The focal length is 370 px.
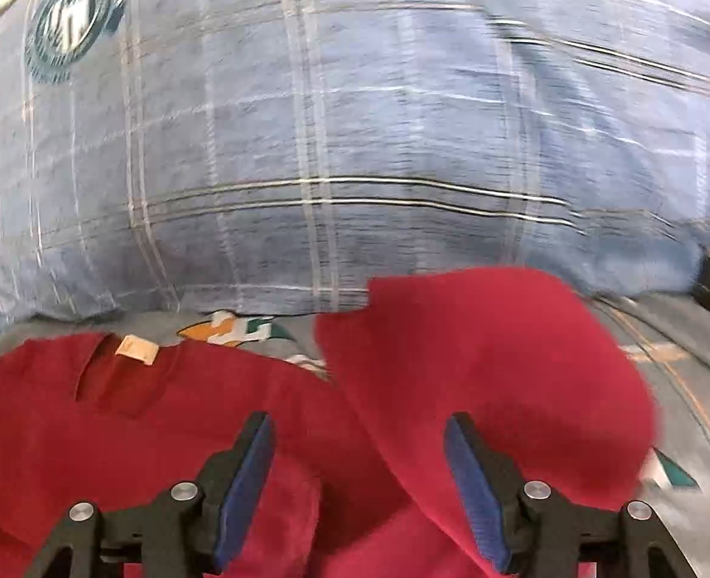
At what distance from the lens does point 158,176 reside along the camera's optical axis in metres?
0.273

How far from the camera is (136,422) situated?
20.2 centimetres

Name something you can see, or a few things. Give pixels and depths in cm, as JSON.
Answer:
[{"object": "shirt", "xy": [156, 439], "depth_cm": 19.0}]

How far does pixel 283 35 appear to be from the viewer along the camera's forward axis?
0.761 feet

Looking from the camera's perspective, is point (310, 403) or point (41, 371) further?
point (41, 371)

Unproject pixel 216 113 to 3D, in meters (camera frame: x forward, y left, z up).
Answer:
(0.255, 0.107, 0.138)

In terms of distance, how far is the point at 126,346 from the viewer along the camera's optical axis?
0.259 meters

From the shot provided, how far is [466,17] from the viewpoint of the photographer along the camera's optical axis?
0.703 feet

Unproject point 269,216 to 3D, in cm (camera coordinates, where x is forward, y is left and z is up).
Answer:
(28.0, 6.6, 5.6)

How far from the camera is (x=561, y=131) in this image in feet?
0.738

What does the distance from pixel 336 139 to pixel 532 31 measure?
17.7 centimetres

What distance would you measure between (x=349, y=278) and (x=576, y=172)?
0.640ft

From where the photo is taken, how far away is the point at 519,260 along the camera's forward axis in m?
0.272

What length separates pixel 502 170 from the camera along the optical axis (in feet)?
0.806

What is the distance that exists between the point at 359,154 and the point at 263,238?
9.8cm

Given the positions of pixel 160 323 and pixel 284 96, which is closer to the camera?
pixel 284 96

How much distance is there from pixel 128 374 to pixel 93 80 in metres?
0.270
